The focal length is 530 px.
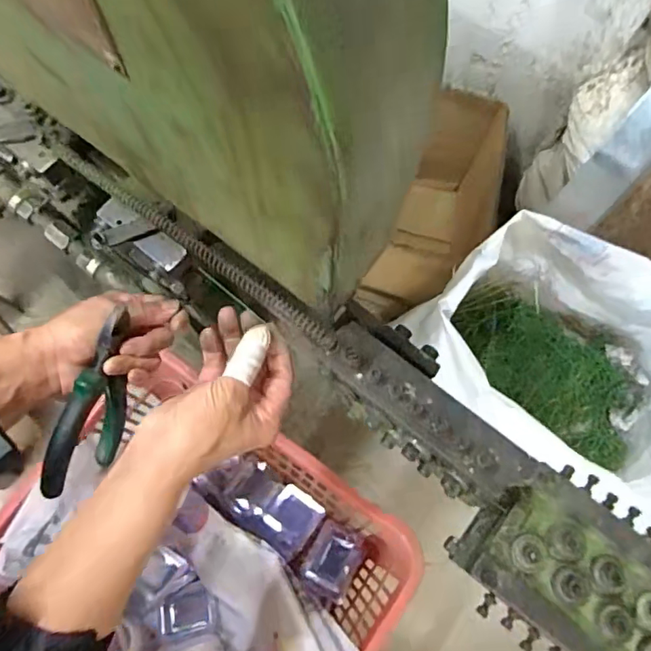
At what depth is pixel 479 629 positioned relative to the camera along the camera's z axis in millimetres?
1062

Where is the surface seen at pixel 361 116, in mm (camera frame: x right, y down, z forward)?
(12, -70, 178)

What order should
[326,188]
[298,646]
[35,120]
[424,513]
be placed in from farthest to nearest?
[424,513] → [298,646] → [35,120] → [326,188]

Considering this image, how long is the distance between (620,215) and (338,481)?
56.7cm

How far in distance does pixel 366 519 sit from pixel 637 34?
82.0 centimetres

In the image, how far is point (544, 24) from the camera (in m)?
0.83

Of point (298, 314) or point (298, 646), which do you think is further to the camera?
point (298, 646)

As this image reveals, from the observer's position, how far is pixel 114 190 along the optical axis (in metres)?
0.39

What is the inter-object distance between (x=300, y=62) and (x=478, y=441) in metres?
0.25

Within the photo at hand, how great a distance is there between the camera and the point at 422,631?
1083 millimetres

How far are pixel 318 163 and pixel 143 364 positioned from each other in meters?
0.31

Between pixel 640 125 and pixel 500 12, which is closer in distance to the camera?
pixel 640 125

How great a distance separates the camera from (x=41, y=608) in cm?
30.1

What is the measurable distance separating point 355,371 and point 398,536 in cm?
41.7

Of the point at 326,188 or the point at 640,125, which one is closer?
the point at 326,188

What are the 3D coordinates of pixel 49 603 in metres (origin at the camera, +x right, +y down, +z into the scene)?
(-0.159, 0.160, 0.303)

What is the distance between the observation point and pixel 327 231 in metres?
0.21

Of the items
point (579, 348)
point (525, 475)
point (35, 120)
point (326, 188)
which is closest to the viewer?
point (326, 188)

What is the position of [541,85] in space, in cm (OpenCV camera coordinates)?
(37.7, -41.9, 91.9)

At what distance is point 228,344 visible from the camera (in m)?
0.40

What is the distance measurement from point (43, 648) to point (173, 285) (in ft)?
0.84

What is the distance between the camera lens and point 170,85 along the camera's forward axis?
7.97 inches

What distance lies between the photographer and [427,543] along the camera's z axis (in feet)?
3.15
